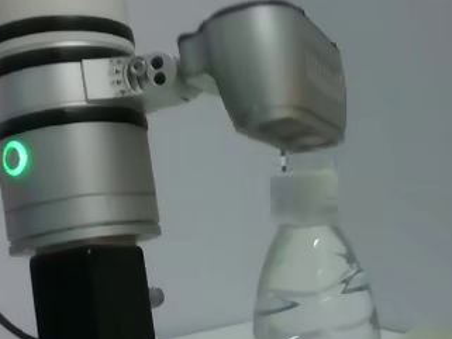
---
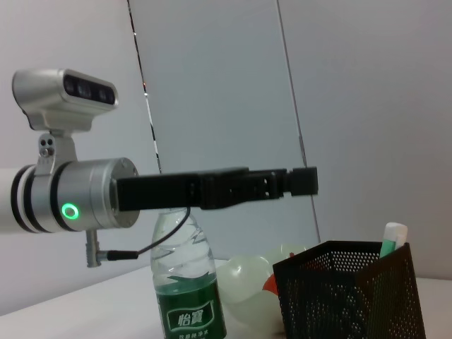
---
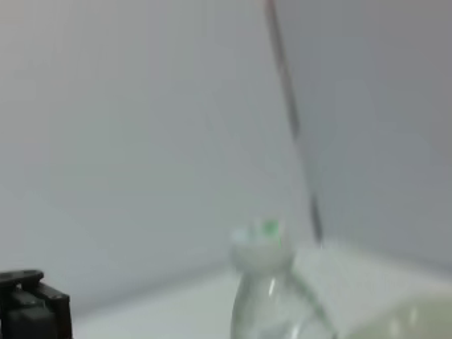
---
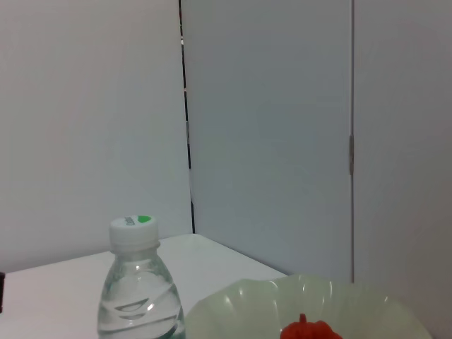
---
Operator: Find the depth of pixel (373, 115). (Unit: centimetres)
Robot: 49.1
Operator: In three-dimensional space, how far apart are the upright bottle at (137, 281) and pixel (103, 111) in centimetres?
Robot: 53.9
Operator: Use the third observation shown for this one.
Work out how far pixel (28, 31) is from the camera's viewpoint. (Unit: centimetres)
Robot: 85.9
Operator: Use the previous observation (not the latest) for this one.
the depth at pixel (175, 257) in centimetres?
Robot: 94.3
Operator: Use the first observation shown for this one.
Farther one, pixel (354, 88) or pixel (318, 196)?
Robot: pixel (354, 88)
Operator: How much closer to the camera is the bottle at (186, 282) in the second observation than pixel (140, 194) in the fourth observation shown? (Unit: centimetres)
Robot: 43.1
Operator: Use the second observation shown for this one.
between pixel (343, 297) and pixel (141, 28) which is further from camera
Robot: pixel (141, 28)
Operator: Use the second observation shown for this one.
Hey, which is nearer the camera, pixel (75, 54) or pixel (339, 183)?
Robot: pixel (339, 183)
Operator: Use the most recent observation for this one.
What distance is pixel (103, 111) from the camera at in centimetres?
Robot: 76.5
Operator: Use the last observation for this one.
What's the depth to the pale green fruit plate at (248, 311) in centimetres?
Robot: 46.4
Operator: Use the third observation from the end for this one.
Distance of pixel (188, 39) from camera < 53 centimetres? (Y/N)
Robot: N
